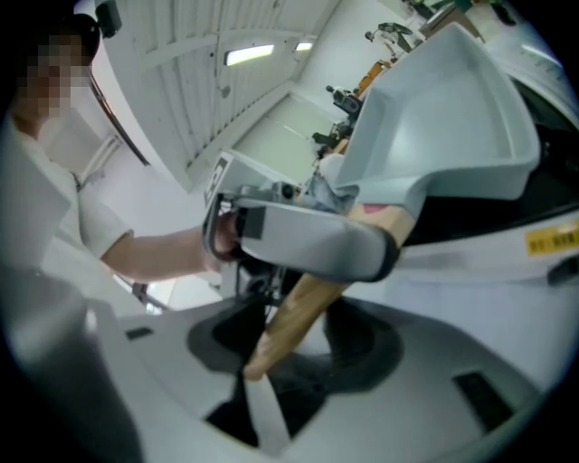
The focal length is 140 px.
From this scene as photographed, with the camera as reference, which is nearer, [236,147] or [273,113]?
[236,147]

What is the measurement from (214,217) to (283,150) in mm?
3616

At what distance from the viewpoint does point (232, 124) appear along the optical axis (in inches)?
99.37

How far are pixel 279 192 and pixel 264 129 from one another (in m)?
3.992

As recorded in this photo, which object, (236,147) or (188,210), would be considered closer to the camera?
(188,210)

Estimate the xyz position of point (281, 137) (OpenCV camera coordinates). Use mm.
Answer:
(-307, -2428, 3243)

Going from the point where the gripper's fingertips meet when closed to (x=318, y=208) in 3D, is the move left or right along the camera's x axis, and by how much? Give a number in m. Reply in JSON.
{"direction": "right", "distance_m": 0.480}

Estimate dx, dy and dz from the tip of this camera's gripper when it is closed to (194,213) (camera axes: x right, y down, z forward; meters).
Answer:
(-1.751, -0.296, 1.987)

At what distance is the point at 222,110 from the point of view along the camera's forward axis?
77.16 inches

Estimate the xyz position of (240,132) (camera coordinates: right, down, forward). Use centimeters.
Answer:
(-122.3, -219.3, 264.3)

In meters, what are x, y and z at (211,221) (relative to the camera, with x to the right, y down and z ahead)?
(-0.075, -0.006, 0.113)

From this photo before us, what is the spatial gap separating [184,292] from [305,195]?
9.099 feet

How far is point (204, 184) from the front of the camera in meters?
2.227

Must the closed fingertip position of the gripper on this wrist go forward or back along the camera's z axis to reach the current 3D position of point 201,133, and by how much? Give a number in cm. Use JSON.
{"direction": "forward", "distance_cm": 175.0}

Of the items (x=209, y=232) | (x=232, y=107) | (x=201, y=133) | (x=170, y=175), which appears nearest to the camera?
(x=209, y=232)

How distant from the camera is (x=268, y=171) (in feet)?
8.761

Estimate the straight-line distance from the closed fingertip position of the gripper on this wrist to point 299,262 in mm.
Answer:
45

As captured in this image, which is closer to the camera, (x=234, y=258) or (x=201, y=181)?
(x=234, y=258)

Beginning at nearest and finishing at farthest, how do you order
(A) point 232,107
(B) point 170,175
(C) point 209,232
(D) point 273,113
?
(C) point 209,232 → (B) point 170,175 → (A) point 232,107 → (D) point 273,113

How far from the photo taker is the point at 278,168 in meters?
2.996

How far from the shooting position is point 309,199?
2.333 meters

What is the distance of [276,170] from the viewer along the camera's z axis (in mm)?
2966

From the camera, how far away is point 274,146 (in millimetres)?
3103

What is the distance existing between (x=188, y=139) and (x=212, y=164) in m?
0.693

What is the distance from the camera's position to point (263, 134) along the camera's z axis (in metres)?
3.079

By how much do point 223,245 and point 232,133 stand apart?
3472 millimetres

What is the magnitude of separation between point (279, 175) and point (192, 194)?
173.5 centimetres
